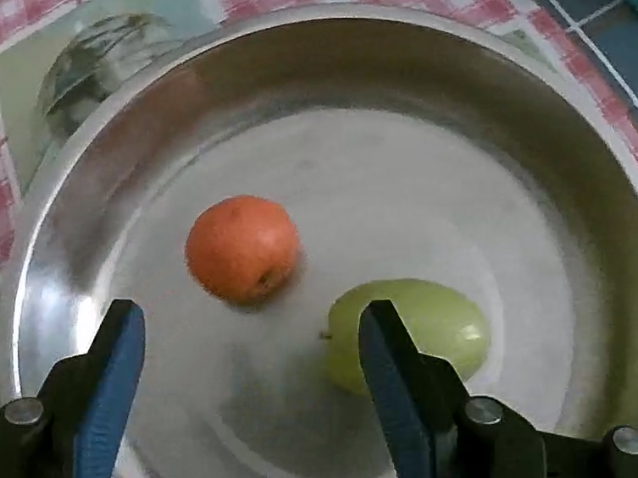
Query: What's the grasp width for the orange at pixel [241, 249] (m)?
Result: That'd be about 0.037 m.
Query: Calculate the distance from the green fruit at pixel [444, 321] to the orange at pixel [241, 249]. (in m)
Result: Looks like 0.066 m.
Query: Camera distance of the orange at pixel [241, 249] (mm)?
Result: It's roughly 162 mm from the lens.
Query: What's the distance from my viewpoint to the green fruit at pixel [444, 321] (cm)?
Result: Approximately 13.6 cm.
